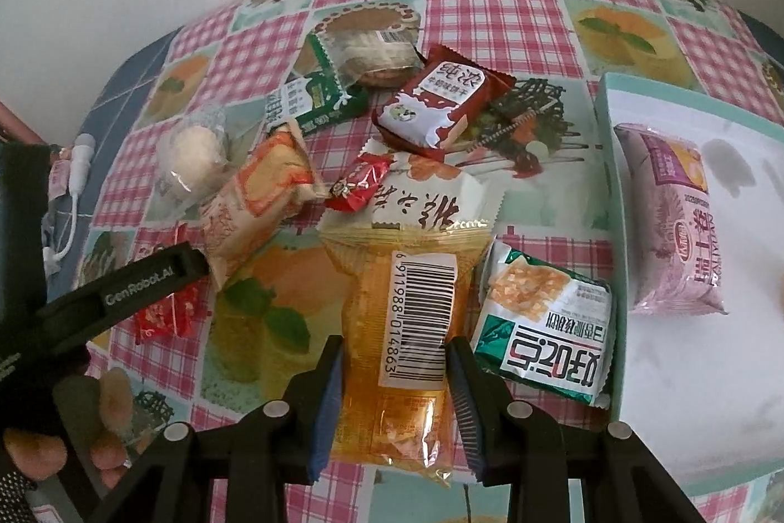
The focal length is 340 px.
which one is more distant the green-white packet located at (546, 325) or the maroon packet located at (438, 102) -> the maroon packet
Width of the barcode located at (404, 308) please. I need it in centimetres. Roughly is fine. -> about 2 cm
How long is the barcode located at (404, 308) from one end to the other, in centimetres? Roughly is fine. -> about 5 cm
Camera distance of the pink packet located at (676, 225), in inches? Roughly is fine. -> about 4 in
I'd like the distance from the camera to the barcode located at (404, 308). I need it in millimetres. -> about 114 mm
